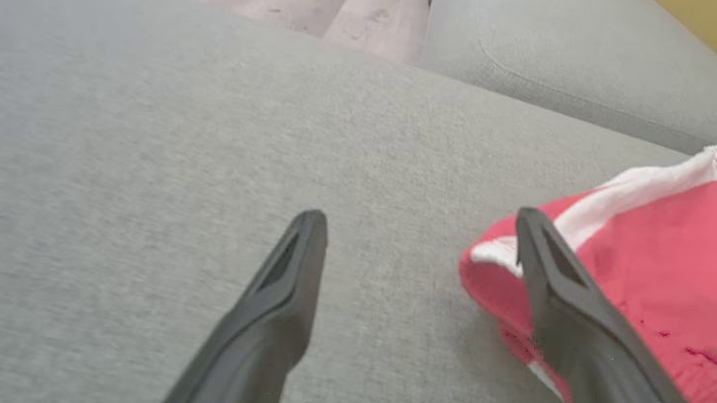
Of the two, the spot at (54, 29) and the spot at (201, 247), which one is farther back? The spot at (54, 29) is the more distant one.
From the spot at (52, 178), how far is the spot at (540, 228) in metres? Best guess: 0.196 meters.
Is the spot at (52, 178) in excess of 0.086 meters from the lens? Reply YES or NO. YES.
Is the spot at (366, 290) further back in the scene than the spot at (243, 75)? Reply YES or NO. NO.
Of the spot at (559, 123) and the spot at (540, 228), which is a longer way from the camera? The spot at (559, 123) lies farther out.
